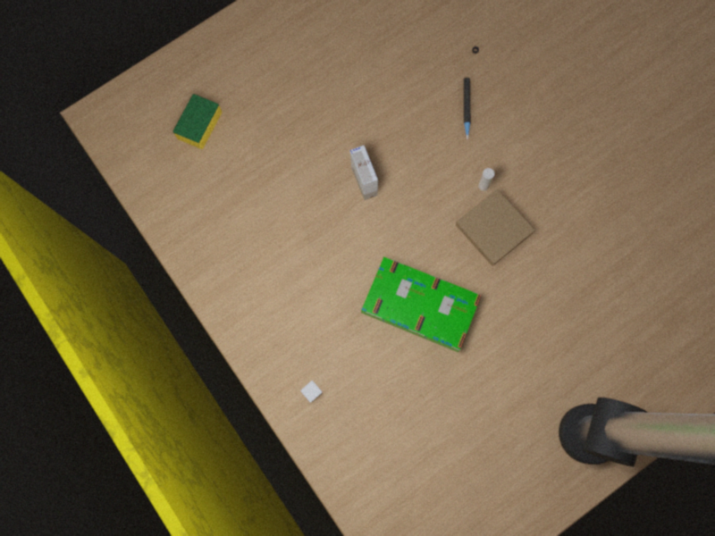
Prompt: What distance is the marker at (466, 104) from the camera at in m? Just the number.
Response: 1.45

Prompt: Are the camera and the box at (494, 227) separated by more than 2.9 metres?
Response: no

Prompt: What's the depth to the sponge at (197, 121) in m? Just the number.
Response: 1.43

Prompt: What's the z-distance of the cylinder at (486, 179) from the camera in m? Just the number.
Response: 1.36

